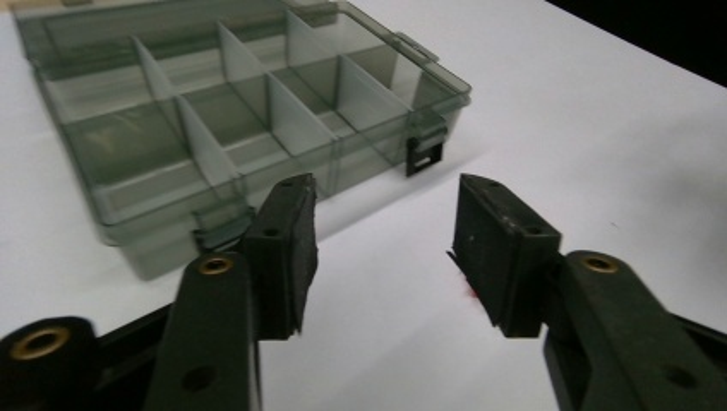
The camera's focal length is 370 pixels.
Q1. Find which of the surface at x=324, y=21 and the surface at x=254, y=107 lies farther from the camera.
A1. The surface at x=324, y=21

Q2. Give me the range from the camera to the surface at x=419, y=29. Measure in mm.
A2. 355 millimeters

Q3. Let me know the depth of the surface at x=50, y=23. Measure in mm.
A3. 268 millimeters

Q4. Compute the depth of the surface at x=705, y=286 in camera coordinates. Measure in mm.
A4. 200 millimeters

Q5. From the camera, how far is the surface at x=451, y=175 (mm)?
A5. 229 millimeters

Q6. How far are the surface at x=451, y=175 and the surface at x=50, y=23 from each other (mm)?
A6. 305 millimeters

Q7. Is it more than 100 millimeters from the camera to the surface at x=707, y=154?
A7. Yep

